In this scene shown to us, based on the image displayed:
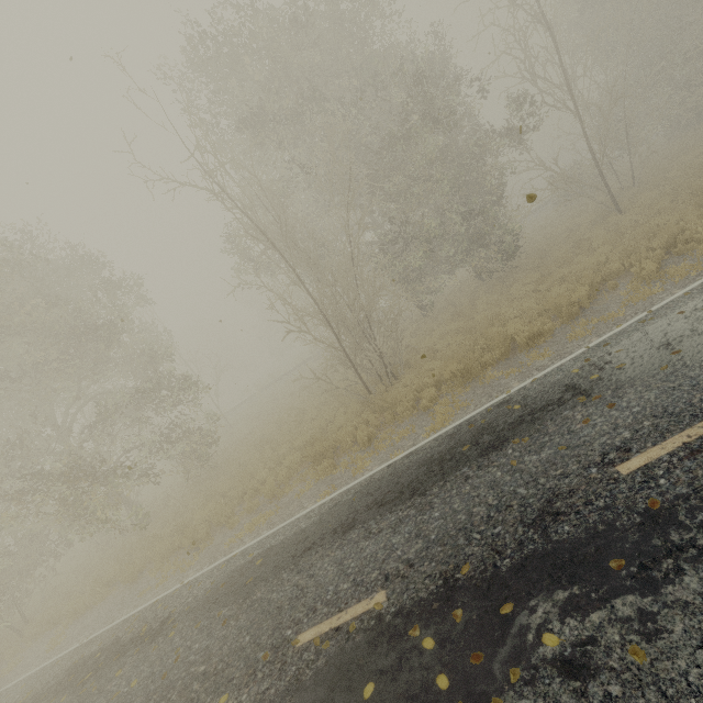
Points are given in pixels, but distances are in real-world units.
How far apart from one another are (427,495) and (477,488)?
0.96 meters

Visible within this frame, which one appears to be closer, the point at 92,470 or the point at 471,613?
the point at 471,613

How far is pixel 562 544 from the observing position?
4043mm

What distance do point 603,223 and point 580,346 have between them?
12416 mm

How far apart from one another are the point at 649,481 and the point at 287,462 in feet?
32.9

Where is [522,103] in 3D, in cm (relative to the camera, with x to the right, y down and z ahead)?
(808, -1172, 1662)

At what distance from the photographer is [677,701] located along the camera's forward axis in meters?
2.56

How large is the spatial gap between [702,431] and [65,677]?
13533 millimetres

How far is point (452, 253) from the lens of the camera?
17562 millimetres

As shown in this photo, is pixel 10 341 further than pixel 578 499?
Yes

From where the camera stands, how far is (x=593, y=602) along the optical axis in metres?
3.38

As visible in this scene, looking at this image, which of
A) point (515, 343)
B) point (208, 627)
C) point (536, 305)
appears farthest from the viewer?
point (536, 305)

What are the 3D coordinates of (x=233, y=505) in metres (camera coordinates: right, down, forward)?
(-4.19, 5.47, 12.46)

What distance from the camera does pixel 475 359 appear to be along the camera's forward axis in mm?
10742

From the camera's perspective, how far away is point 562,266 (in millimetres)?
14125

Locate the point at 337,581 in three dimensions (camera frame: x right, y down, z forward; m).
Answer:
(-0.22, 3.72, 5.68)

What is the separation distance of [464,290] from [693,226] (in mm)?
11139

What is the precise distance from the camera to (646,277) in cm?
912

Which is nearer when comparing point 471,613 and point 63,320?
point 471,613

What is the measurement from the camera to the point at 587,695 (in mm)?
2855

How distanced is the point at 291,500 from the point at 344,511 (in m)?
3.20

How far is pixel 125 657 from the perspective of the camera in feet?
24.5

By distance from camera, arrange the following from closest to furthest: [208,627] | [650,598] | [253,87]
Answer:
1. [650,598]
2. [208,627]
3. [253,87]
